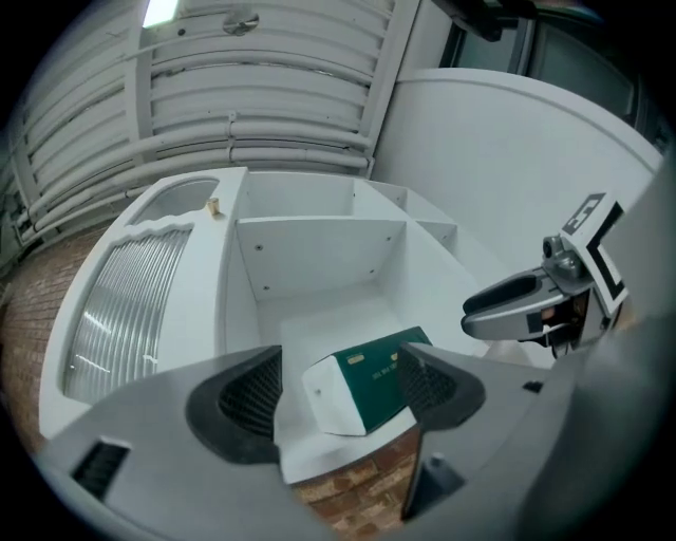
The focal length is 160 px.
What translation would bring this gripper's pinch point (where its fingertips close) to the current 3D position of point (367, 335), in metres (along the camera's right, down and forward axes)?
(0.067, 0.123, 0.298)

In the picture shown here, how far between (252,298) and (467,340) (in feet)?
1.608

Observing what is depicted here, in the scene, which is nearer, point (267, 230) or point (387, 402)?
point (387, 402)

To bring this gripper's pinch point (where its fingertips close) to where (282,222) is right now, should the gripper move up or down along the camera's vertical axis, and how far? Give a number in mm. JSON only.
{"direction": "up", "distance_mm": 139}

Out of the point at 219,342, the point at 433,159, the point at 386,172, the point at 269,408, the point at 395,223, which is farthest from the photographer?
the point at 386,172

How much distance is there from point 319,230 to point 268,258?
11.7 centimetres

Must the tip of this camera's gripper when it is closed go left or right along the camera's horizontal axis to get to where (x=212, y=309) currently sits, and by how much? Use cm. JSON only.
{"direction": "left", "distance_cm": 12.2}

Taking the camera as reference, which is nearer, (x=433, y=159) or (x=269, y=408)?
(x=269, y=408)

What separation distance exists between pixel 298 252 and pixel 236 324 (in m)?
0.194

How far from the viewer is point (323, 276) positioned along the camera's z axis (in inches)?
16.55

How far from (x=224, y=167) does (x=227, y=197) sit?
0.860m

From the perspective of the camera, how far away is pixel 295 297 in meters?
0.432

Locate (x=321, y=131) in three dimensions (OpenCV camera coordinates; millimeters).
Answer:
(-114, -895, 831)

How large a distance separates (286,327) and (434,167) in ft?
3.853

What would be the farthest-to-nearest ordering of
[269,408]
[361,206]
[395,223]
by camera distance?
[361,206] → [395,223] → [269,408]

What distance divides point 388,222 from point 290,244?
0.232 metres

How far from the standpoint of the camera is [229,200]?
24.4 centimetres

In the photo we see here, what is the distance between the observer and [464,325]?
129 mm

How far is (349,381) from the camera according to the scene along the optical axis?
0.116 meters

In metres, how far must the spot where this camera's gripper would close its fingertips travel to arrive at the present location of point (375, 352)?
0.054

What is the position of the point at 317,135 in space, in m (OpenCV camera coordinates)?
(-0.141, -0.870, 0.843)

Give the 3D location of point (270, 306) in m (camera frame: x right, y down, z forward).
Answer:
(-0.180, 0.097, 0.395)

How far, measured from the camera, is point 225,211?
0.217 meters

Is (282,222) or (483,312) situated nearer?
(483,312)

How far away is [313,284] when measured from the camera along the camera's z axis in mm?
428

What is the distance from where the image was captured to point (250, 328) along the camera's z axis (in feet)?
0.841

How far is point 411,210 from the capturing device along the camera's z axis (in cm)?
67.2
